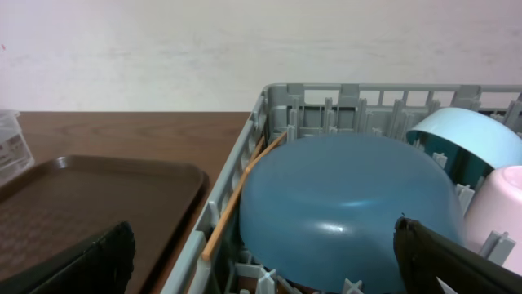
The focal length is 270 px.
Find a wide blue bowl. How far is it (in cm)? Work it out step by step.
Position in the image: (332, 187)
Edge pixels: (240, 214), (462, 214)
Size in the image = 462 - 240 = 222 px
Physical size: about 17.4 cm
Depth = focal length * physical size / size in the image = 270 * 17.4 / 222 = 21.2 cm
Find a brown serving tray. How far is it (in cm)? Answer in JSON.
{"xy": [80, 193], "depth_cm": 39.1}
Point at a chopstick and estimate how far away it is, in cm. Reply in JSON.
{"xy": [216, 235], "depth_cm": 20.3}
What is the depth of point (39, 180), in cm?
42.2
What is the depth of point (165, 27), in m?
0.551
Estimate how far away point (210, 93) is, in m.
0.609
